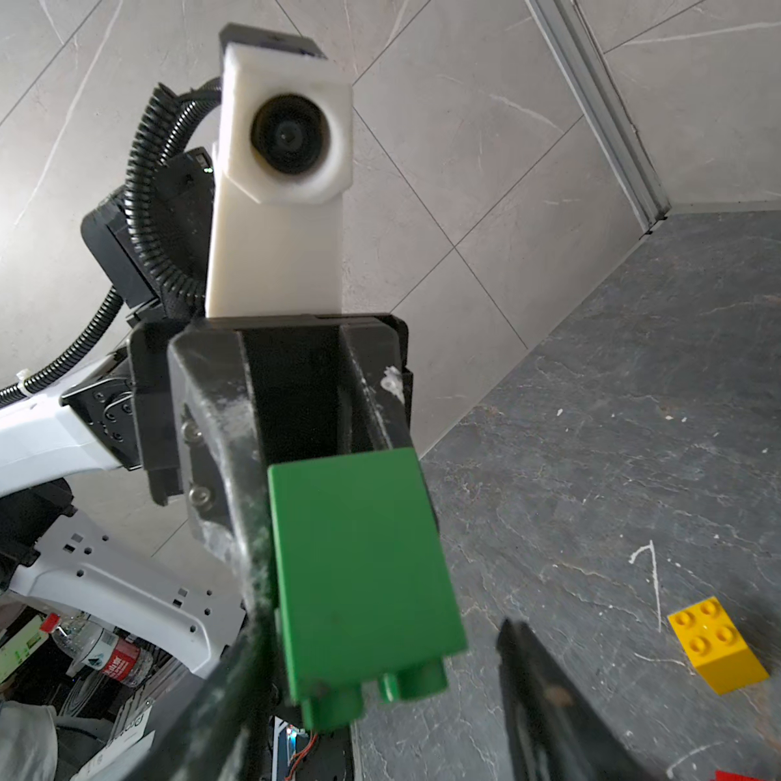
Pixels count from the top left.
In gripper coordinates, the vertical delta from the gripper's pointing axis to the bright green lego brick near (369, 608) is 2.2cm up.
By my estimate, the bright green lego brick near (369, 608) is 7.6cm from the camera.
